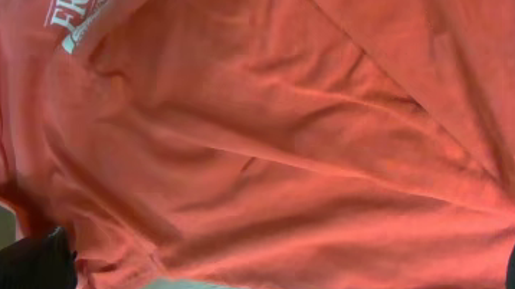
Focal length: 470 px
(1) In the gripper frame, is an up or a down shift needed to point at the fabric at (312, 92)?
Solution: You'd move down.
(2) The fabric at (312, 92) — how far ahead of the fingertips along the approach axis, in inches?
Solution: 8.3 in or so.
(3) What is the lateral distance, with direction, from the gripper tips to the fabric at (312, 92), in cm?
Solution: That's 1.3 cm to the right.
